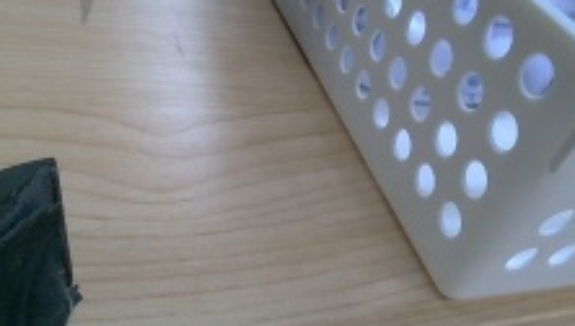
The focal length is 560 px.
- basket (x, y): (462, 120)
